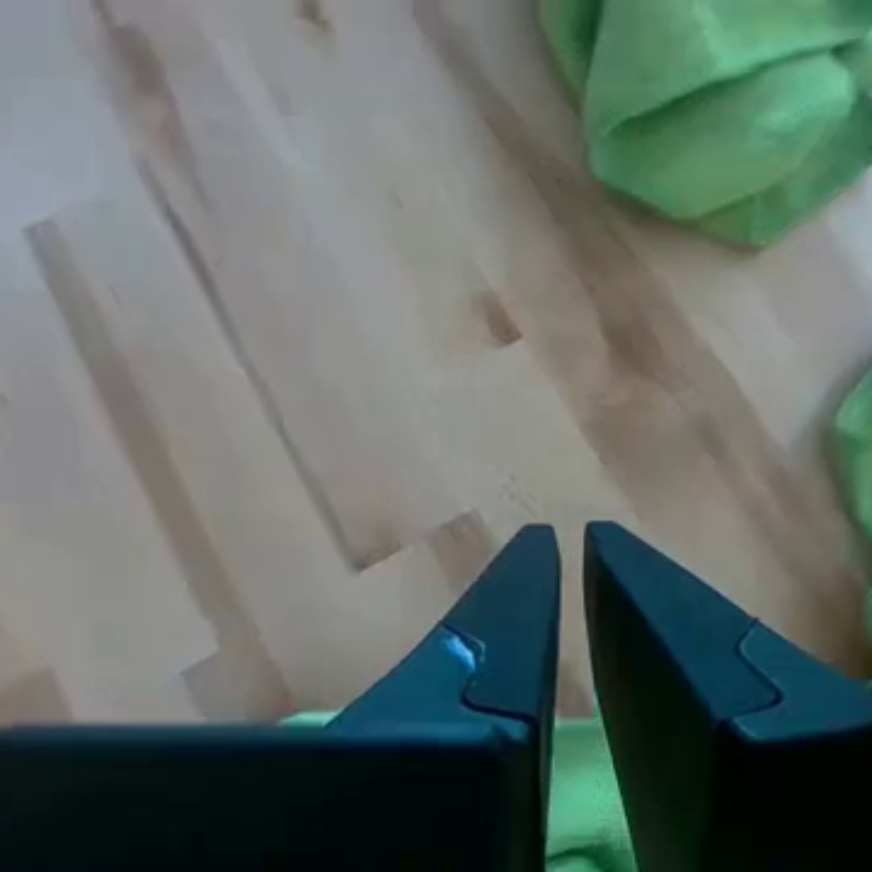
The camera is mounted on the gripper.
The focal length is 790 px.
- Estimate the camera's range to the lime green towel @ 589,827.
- 20.1 cm
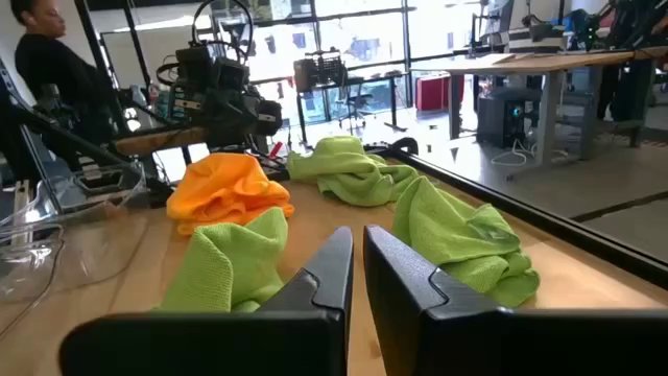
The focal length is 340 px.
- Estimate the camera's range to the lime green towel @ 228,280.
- 24.5 cm
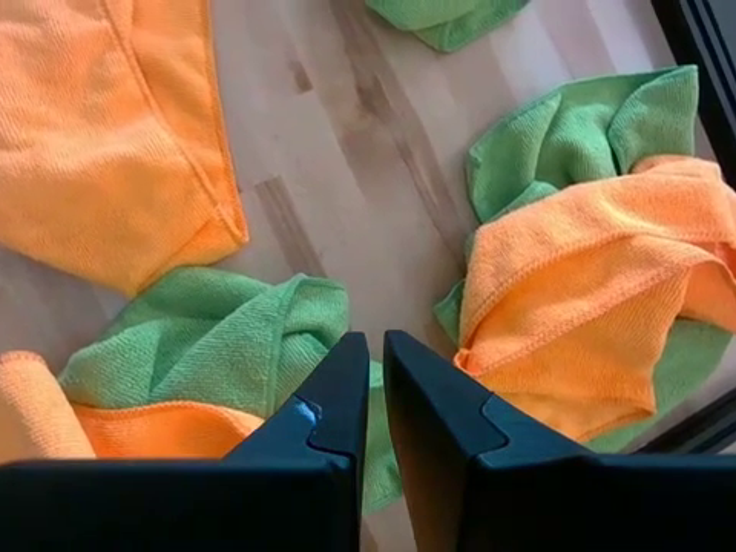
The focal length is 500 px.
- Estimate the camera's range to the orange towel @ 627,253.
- 27.3 cm
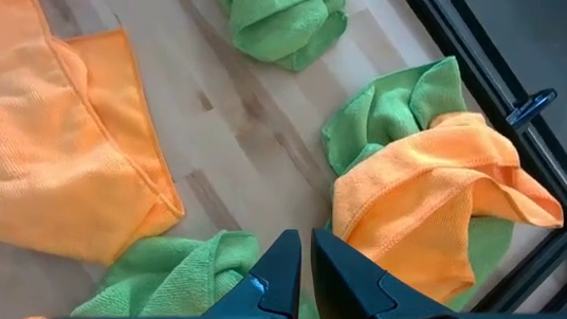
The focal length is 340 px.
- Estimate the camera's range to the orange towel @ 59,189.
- 27.2 cm
